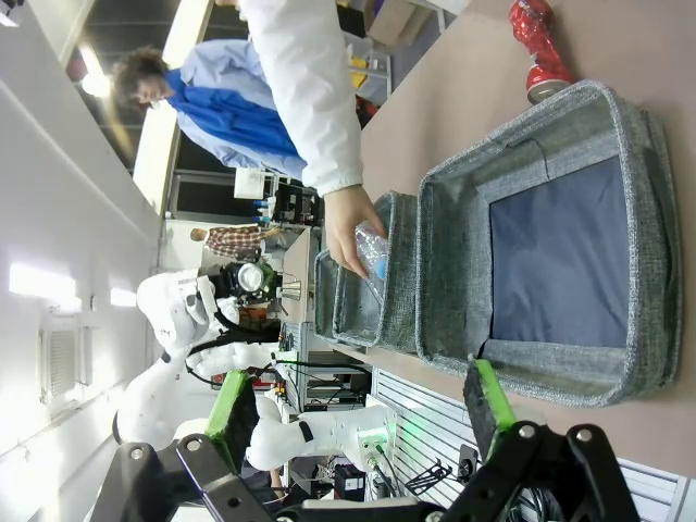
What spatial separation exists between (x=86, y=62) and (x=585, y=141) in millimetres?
5177

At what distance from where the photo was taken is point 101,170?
10.522 ft

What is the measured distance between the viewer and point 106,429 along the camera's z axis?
10.645 feet

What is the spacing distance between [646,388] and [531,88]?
0.284m

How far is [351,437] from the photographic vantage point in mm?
989

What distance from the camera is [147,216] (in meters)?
5.139

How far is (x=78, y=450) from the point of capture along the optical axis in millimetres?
2505

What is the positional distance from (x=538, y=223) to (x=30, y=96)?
2.765 m

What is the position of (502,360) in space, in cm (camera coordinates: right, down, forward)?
(17.0, 10.1, 40.3)

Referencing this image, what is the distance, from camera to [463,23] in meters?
0.524

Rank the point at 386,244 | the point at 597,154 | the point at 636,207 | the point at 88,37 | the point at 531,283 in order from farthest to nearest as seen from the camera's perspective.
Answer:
the point at 88,37 > the point at 386,244 > the point at 531,283 > the point at 597,154 > the point at 636,207

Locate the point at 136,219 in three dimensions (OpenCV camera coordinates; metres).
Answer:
(-2.765, -0.648, 4.596)

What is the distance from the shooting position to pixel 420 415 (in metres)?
0.876

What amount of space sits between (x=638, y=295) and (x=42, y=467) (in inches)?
122.07

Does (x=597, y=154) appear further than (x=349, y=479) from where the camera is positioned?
No

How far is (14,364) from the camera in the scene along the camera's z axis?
174.6 cm

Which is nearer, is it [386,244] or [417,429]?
[386,244]

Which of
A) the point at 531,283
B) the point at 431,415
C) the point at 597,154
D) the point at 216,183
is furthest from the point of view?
the point at 216,183

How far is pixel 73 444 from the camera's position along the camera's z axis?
7.991 feet

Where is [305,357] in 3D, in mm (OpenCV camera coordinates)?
(-274, 556, 2424)

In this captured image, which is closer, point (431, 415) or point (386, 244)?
point (386, 244)

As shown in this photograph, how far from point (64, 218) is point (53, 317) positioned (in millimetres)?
784

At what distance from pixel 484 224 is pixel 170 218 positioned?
5.911 meters
